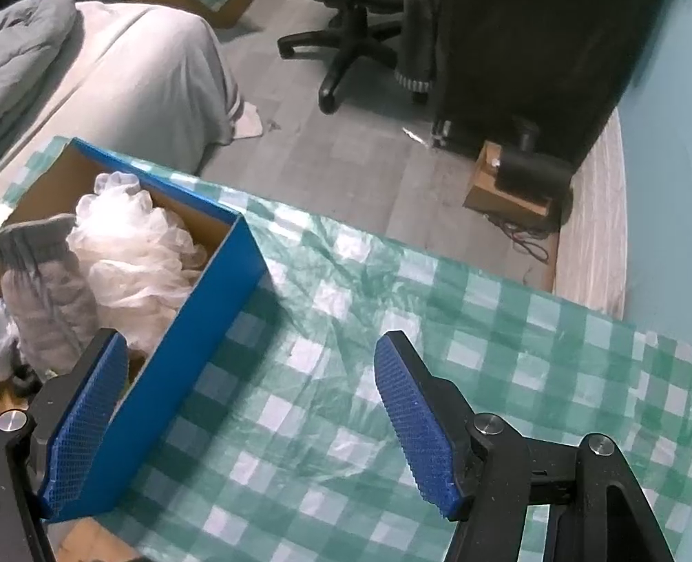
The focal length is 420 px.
- For this image, determine the depth of the surface at 208,398. Report lengths in cm. Leave out the unit.
= 37.8
- Would the surface at 137,406 be more than 20 centimeters from the camera in this shot? (yes/no)
= yes
- Would you say the surface at 313,441 lies more than 70 centimeters from where the camera is? (yes/no)
= no
- Report the depth value at the surface at 131,31. Report lengths in cm. Leave out the unit.
= 93.9
- Out of the surface at 290,153 and the surface at 56,477, which is closer in?
= surface at 56,477
- Taking depth into account, what's the distance between the surface at 122,410 and the surface at 313,441? Report lengths in cm. Leave out the unit.
= 17.0
- How far does the camera sit from the surface at 122,410? Report lengths in cm. Leave out the unit.
= 27.0
